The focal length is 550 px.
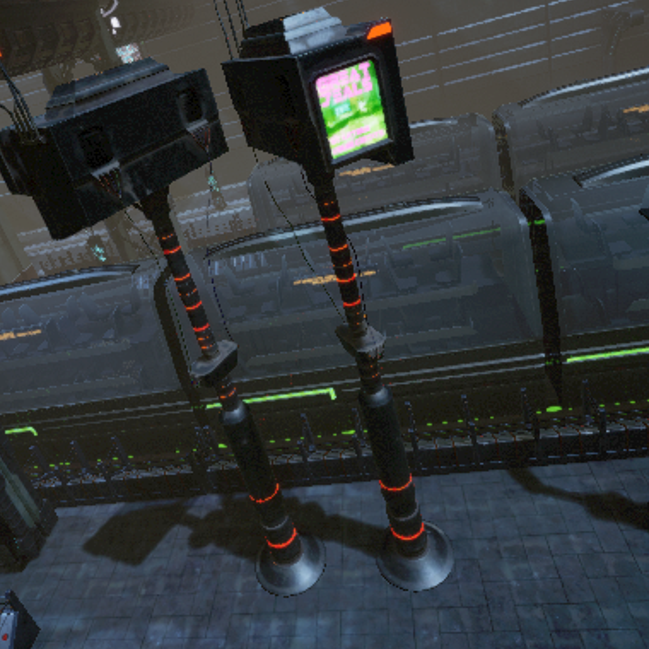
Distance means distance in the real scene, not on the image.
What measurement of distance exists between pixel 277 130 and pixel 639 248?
9.51 metres

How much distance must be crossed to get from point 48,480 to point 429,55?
94.8ft

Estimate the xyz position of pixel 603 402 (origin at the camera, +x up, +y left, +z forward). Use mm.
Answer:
(-1608, -6184, 13400)

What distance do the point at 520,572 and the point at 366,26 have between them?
940 centimetres

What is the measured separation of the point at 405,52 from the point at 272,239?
23.6 metres

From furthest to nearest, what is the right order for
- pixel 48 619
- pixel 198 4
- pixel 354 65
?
pixel 198 4
pixel 48 619
pixel 354 65

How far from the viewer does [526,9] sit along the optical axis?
29.3 m

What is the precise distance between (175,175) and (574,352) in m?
9.34

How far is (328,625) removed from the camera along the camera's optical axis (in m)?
10.4

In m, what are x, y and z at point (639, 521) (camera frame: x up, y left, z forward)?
(-3.37, -5.49, 10.91)

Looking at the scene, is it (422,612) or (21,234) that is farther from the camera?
(21,234)

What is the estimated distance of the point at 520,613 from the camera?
10.0m

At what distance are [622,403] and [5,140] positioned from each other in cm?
1433

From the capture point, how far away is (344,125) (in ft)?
18.5

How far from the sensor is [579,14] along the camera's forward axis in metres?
29.4

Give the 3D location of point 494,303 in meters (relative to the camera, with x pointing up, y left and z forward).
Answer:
(0.68, -4.32, 14.79)

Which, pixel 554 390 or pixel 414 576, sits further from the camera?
pixel 554 390

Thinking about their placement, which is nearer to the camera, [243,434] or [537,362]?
[243,434]

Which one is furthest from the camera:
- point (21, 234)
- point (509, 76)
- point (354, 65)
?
point (21, 234)

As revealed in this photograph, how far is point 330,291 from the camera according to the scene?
45.3ft

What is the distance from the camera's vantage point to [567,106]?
32350mm

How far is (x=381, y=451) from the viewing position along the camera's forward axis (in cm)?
948

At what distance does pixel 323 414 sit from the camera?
13.8 metres
